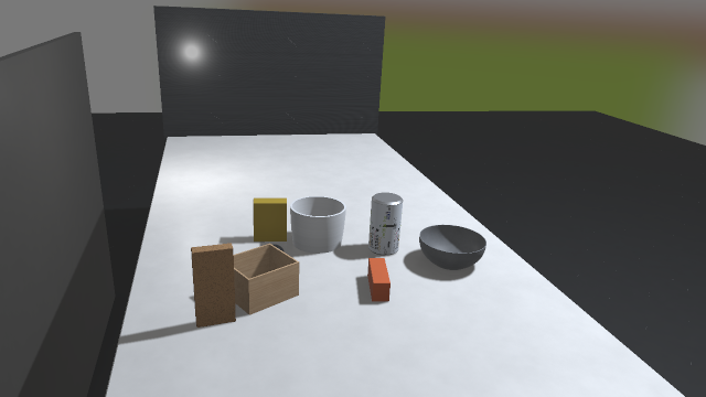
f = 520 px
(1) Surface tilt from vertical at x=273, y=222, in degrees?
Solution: 0°
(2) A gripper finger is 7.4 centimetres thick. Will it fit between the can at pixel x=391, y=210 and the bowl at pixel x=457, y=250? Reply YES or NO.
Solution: NO
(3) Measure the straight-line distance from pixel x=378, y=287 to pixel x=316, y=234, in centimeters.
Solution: 21.4 centimetres
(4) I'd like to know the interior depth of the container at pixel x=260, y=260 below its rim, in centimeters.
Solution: 6.5 centimetres
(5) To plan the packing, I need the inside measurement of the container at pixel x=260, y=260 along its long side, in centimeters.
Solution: 9.8 centimetres
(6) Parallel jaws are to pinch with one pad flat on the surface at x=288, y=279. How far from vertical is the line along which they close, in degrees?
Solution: 90°
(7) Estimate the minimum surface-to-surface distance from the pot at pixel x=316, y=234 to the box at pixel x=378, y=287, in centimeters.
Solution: 11.7 centimetres
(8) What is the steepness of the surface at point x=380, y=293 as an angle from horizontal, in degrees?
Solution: 90°
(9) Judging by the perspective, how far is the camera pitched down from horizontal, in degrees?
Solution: 21°
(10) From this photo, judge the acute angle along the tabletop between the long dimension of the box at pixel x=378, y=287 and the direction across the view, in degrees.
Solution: 87°
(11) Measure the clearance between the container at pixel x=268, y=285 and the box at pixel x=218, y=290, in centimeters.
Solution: 2.1 centimetres
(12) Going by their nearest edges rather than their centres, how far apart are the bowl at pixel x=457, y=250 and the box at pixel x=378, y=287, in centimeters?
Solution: 9.3 centimetres
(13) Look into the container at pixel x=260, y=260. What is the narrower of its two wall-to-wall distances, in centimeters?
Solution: 8.7 centimetres
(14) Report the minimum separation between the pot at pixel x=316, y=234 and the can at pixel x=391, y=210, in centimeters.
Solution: 5.4 centimetres
